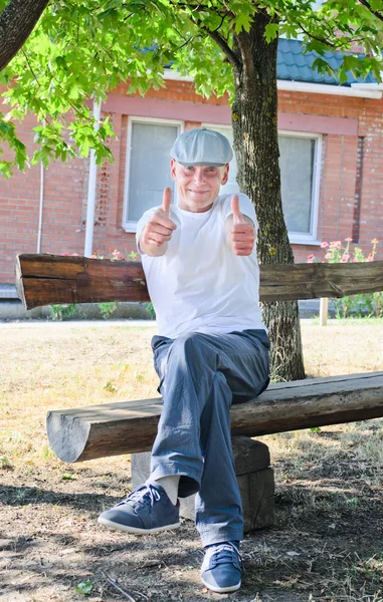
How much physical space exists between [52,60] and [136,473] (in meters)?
3.59

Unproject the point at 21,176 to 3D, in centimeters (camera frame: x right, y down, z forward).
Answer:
(-251, -185, 1195)

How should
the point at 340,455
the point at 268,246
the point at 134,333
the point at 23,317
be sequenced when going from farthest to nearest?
the point at 23,317, the point at 134,333, the point at 268,246, the point at 340,455

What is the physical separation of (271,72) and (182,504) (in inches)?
149

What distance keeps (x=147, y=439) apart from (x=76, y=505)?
100 centimetres

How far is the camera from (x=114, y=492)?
13.5 feet

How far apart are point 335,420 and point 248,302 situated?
80 centimetres

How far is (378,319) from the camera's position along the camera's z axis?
10531 millimetres

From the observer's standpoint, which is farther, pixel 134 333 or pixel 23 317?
pixel 23 317

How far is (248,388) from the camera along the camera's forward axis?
3.28 m

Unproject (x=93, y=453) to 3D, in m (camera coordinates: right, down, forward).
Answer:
(-0.36, 0.56, 2.96)

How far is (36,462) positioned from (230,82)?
4.17 meters

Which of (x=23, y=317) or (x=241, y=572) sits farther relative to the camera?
(x=23, y=317)

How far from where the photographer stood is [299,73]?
12531mm

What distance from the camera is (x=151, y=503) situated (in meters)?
2.82

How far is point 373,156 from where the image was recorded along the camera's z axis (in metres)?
13.0

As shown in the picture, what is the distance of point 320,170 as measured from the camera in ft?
42.3

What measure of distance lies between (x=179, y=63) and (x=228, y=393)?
5484mm

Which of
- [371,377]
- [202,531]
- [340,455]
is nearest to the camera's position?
[202,531]

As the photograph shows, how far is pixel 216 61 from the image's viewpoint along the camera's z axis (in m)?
7.14

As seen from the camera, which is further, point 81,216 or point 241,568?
point 81,216

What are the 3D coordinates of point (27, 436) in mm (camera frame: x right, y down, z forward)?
(-1032, 858, 5098)

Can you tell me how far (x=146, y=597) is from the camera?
2824mm
